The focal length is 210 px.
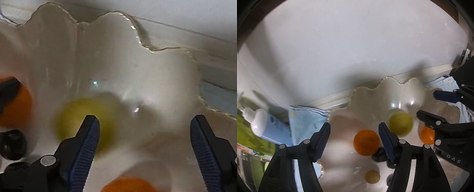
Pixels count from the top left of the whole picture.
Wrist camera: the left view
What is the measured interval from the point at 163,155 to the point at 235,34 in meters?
0.112

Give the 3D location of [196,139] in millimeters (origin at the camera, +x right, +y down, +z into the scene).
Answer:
(39, 23, 102)

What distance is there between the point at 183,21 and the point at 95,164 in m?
0.137

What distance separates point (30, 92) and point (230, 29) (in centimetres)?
18.1

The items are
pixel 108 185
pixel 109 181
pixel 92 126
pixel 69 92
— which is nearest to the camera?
pixel 92 126

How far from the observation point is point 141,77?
0.533 ft

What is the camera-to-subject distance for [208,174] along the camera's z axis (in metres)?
0.082

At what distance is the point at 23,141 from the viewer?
0.166 m

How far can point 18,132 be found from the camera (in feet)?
0.547

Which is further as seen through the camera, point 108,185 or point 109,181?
point 109,181

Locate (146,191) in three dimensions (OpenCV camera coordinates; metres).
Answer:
(0.017, 0.064, 0.132)

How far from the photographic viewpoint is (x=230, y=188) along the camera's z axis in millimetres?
66

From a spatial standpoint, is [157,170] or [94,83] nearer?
[157,170]

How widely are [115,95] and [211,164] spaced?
0.110m

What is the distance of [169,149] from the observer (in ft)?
0.511

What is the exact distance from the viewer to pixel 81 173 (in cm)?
8.6

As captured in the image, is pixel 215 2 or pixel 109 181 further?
pixel 109 181

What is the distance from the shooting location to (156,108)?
160mm

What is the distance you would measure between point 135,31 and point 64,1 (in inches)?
3.10

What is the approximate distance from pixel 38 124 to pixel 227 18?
0.592 ft

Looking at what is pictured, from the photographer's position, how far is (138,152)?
0.168 metres

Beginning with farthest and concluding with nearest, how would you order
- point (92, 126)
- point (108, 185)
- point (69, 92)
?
point (69, 92) > point (108, 185) > point (92, 126)

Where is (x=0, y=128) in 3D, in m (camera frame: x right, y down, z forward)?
(-0.108, 0.033, 0.174)
